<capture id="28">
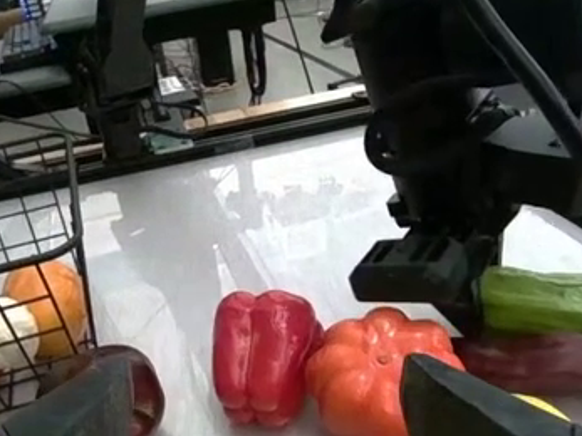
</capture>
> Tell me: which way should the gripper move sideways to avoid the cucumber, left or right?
left
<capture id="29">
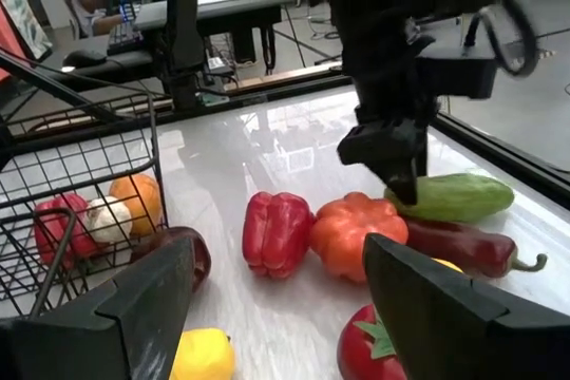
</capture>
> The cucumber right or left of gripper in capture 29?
right
